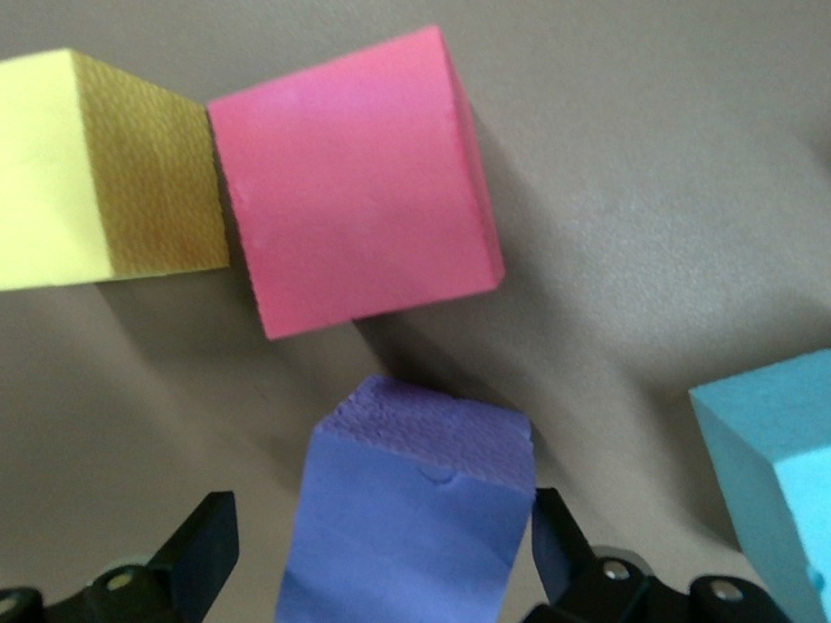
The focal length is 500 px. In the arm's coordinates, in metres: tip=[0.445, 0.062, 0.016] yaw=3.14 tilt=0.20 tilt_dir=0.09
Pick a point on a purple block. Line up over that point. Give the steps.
Purple block: pixel (409, 521)
Going straight down, the gripper lands at: (385, 496)
Error right in the image: about 0.017 m
Error up in the image: about 0.016 m (measured parallel to the ground, though from here the point appears below the landing spot)
Image right, in the arm's axes = (cos(yaw), sin(yaw)) = (cos(3.14), sin(3.14)) = (-1.000, 0.002)
Image up, in the arm's axes = (-sin(yaw), cos(yaw)) = (-0.002, -1.000)
Move = error right * image right + error up * image up = 0.017 * (-1.000, 0.002) + 0.016 * (-0.002, -1.000) = (-0.017, -0.016) m
Goal = tip + move = (0.445, 0.062) + (-0.017, -0.016) = (0.428, 0.046) m
Length of the move = sqrt((-0.017)^2 + (-0.016)^2) = 0.023 m
Lined up already (within 0.02 m)? 0.023 >= 0.02, so no
